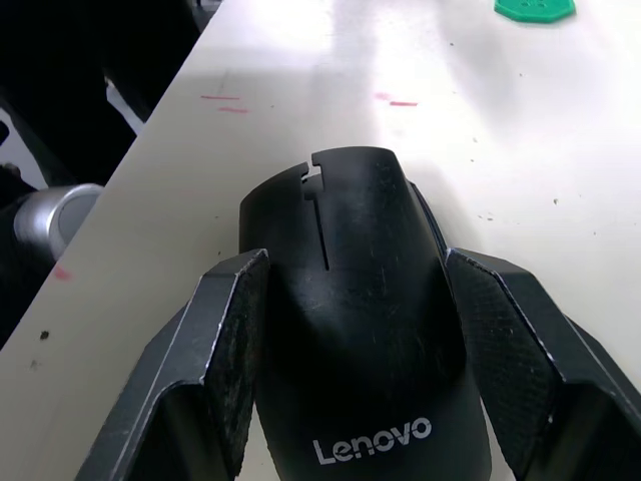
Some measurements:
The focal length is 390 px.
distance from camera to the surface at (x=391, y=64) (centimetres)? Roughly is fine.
The camera is 21 centimetres from the surface at (x=391, y=64).
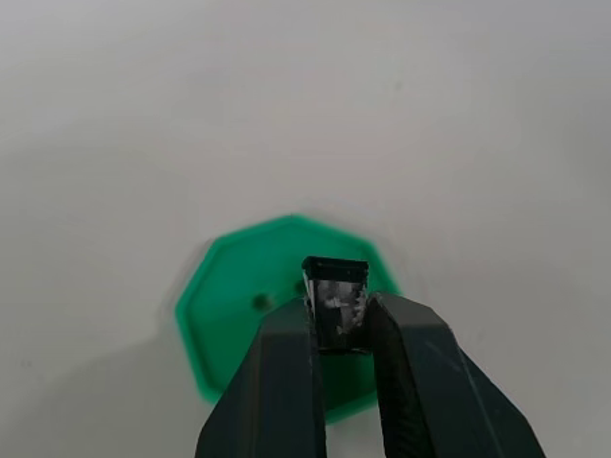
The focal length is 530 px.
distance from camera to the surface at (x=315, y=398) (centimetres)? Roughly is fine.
The camera is 7 centimetres from the surface at (x=315, y=398).
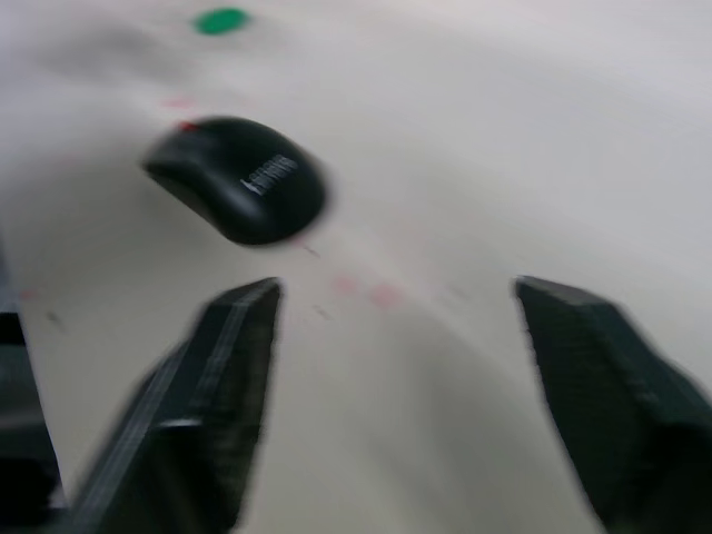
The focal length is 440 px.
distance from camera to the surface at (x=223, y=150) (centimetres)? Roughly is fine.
The camera is 22 centimetres from the surface at (x=223, y=150).
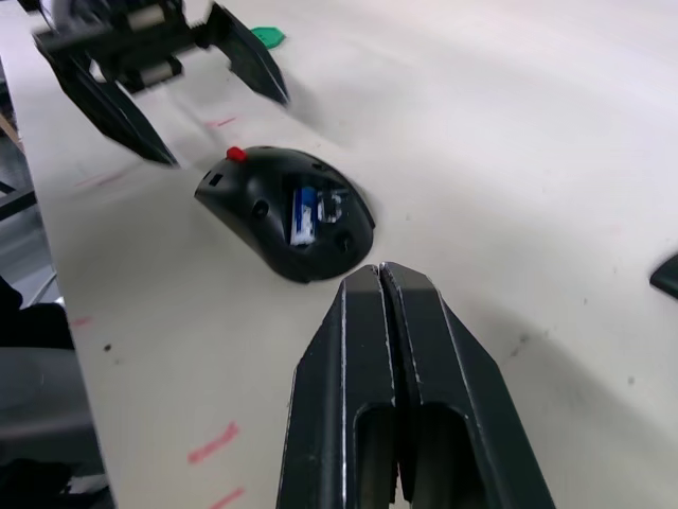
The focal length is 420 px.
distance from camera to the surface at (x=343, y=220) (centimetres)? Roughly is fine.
The camera is 20 centimetres from the surface at (x=343, y=220).
